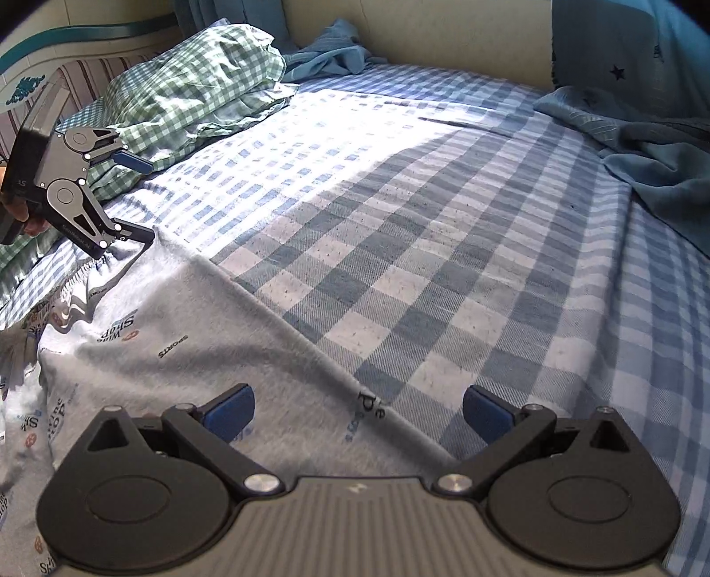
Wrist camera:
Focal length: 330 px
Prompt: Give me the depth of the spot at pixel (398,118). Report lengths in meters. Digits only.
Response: 0.429

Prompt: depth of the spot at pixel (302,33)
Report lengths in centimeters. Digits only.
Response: 74.0

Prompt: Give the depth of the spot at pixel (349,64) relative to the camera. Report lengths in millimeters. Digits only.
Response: 636

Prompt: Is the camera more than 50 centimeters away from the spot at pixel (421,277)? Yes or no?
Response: No

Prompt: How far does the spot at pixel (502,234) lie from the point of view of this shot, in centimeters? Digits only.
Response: 25.1

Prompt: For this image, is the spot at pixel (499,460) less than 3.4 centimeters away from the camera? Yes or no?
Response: No

